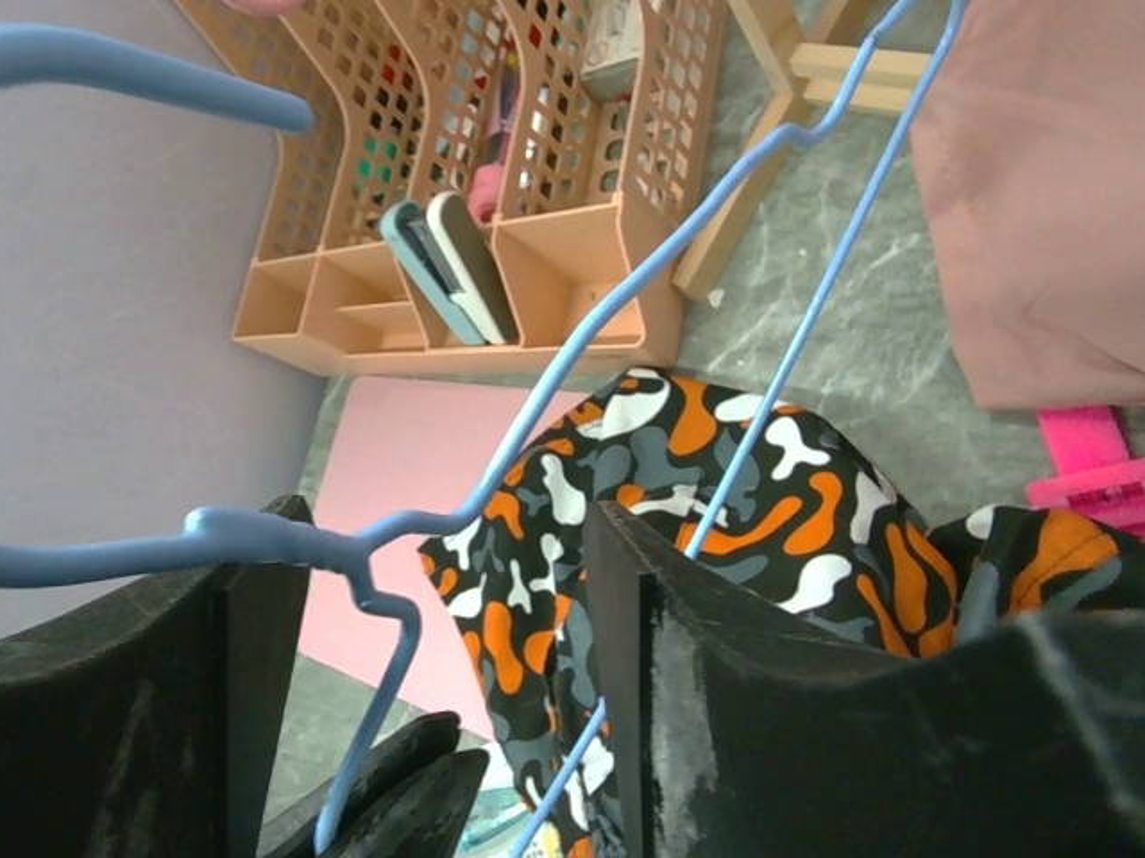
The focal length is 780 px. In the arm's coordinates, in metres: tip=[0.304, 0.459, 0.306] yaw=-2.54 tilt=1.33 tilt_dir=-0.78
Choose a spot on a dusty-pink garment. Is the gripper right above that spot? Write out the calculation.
Dusty-pink garment: pixel (1067, 133)
Going straight down, the gripper lands at: (846, 656)
Gap right in the picture: about 0.135 m
Gap up in the picture: about 0.201 m
Picture right, in the arm's axes = (cos(yaw), sin(yaw)) = (cos(-2.54), sin(-2.54)) = (-0.824, -0.566)
Picture up, in the arm's axes = (-sin(yaw), cos(yaw)) = (0.566, -0.824)
Move = gap right * picture right + gap up * picture up = 0.135 * (-0.824, -0.566) + 0.201 * (0.566, -0.824) = (0.003, -0.242) m
Target = tip + move = (0.304, 0.459) + (0.003, -0.242) = (0.307, 0.217) m
Length of the move = sqrt(0.003^2 + (-0.242)^2) = 0.242 m
Lined up (within 0.02 m)? 0.242 >= 0.02, so no
